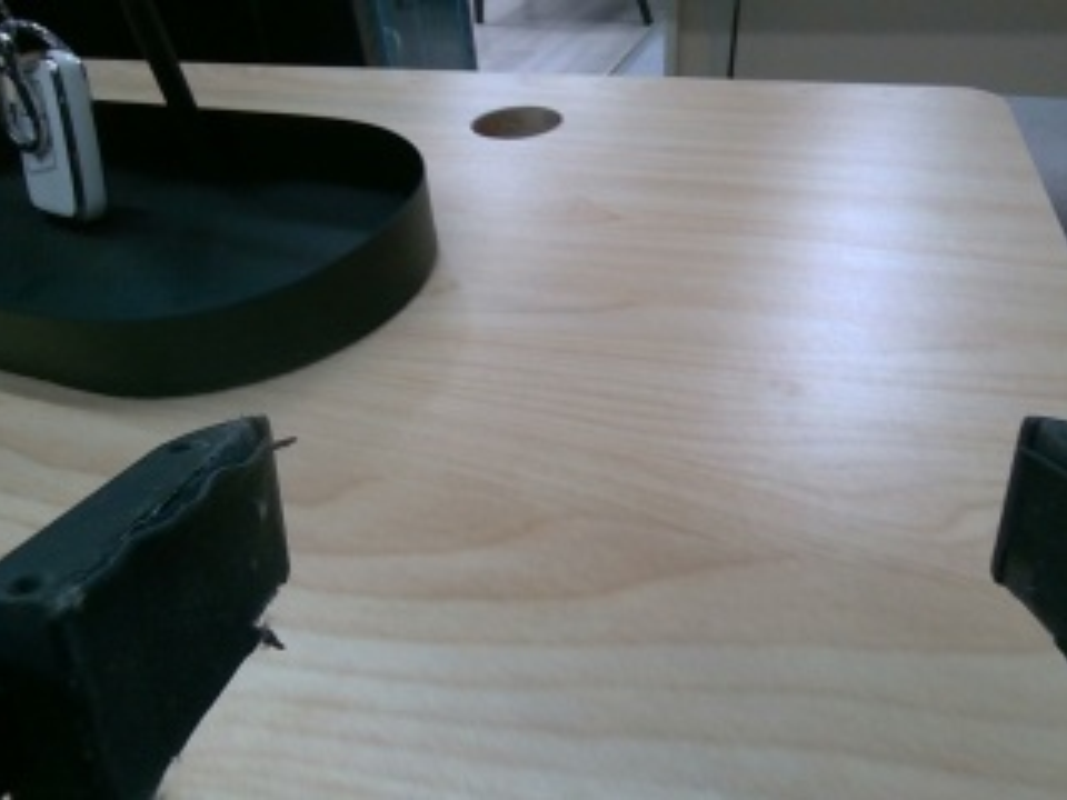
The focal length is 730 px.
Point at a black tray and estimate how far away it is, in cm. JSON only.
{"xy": [258, 251], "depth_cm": 28.7}
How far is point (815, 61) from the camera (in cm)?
125.6
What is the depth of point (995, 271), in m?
0.252
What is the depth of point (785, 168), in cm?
32.6
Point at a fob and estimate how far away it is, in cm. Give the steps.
Location: (61, 165)
Edges: (46, 52), (70, 217)
Span in the image = sqrt((70 - 46)**2 + (217 - 52)**2) = 167 px
True span ~ 6.4 cm
Distance = focal length * true span / span in the image = 730 * 6.4 / 167 = 28.0 cm
